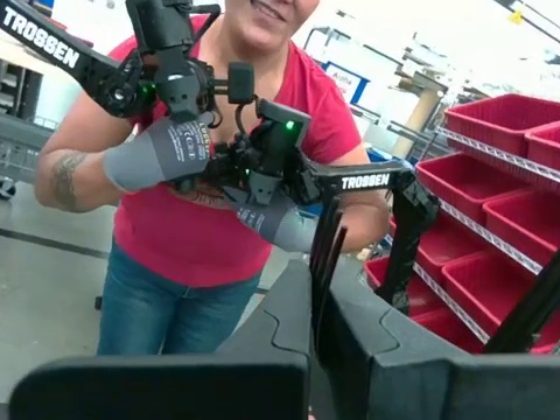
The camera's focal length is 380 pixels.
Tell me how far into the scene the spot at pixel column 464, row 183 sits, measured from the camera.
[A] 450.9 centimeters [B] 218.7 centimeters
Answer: B
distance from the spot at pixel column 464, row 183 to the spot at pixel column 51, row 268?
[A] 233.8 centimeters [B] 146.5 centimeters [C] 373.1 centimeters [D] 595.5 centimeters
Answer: A
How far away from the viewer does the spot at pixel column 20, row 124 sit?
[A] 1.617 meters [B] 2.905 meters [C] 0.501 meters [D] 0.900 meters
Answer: A
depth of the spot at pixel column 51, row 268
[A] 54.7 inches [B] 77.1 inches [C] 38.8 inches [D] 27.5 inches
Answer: B
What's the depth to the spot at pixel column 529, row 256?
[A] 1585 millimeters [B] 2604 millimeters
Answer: A
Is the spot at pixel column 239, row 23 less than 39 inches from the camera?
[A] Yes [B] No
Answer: A
